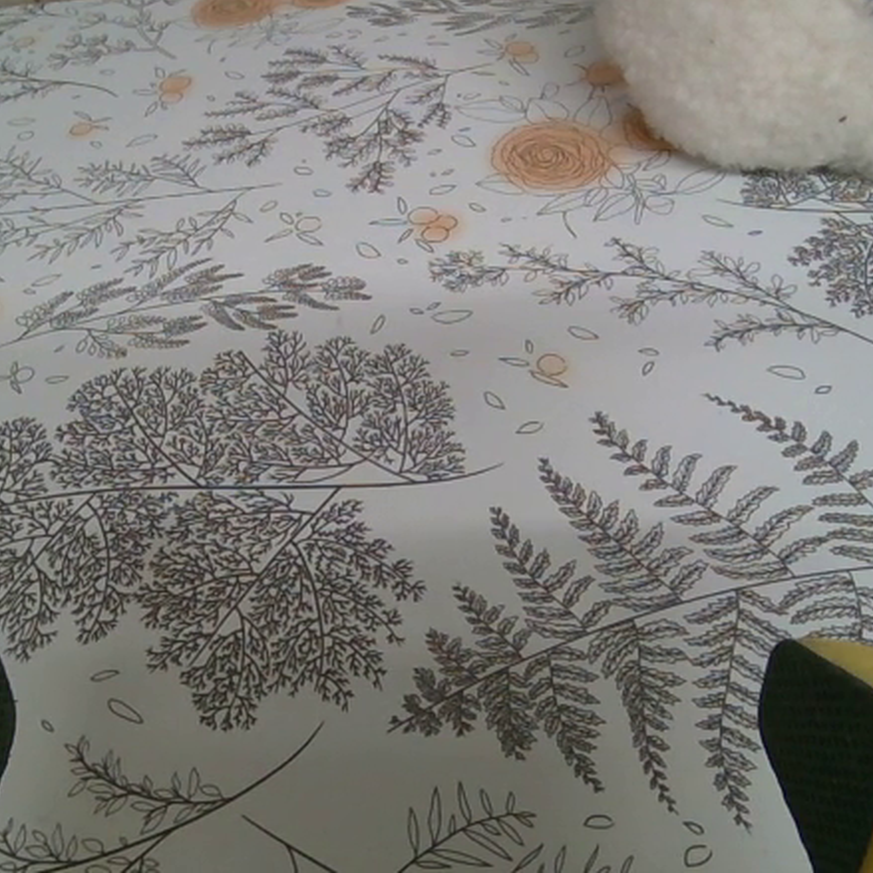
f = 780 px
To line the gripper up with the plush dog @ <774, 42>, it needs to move 10 centimetres to the right.
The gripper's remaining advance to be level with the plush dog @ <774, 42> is 15 centimetres.
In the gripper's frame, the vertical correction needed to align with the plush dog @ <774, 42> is 7 centimetres up.
